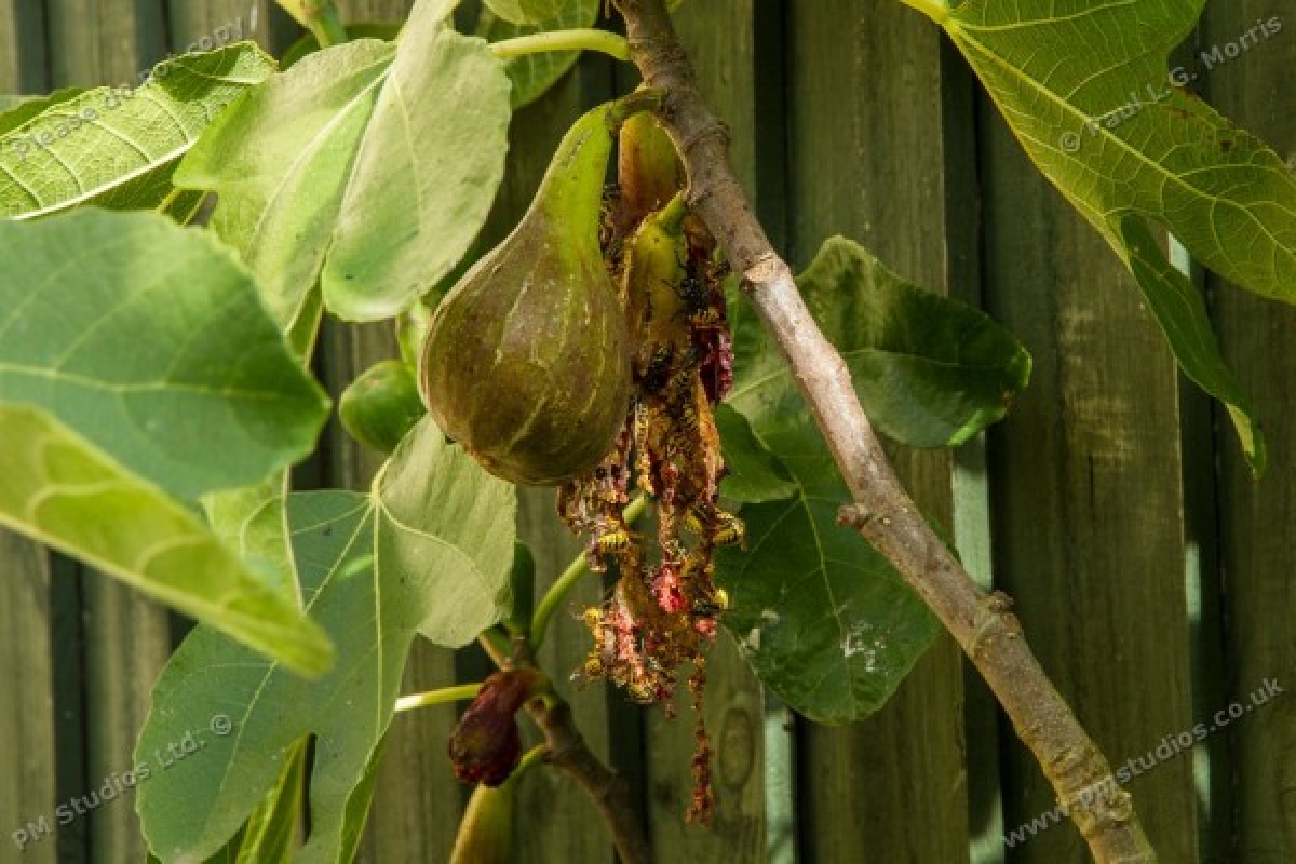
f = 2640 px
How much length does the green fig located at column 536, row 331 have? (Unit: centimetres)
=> 8.6
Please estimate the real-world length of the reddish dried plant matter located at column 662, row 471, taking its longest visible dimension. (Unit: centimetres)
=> 16.3
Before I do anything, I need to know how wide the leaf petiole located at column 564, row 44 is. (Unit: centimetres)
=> 0.5
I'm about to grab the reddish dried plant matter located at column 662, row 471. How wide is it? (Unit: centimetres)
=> 3.6
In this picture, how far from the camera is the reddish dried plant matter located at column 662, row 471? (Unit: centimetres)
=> 62.4
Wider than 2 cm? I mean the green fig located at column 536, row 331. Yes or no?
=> Yes.
